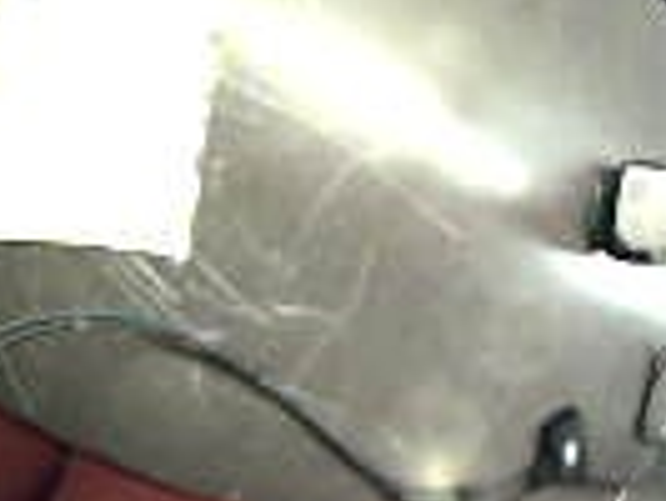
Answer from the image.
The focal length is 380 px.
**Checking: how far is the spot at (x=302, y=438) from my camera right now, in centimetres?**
25.0 centimetres

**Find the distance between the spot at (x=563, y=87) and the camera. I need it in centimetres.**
27.4 centimetres

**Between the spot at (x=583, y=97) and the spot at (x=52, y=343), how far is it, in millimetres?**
452 millimetres

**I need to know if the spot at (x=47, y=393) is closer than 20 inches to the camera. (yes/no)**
Yes

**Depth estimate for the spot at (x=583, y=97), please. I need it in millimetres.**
274 millimetres

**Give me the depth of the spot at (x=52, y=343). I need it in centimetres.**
21.4 centimetres

